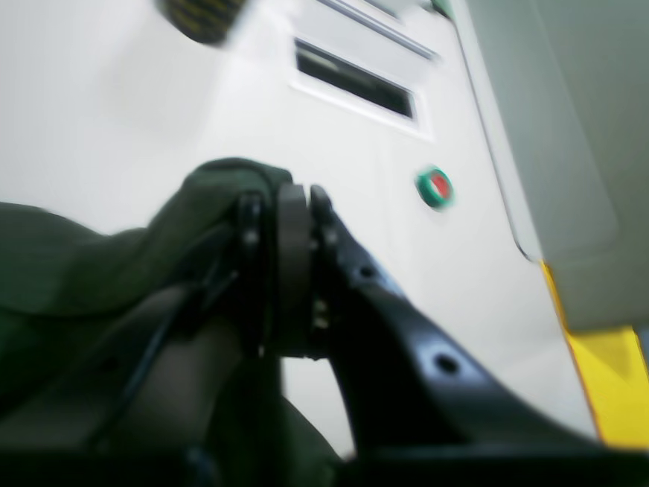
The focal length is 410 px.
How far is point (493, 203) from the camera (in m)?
0.599
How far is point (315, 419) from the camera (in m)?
0.326
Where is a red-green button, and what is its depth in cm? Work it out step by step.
Location: (433, 187)
Opposite edges: (425, 171), (445, 206)
Size in the image = sqrt((445 - 425)**2 + (206 - 171)**2) = 40 px
Real size ~ 5.1 cm
Depth = focal length * real size / size in the image = 410 * 5.1 / 40 = 52.3 cm
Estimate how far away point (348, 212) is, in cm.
43.3
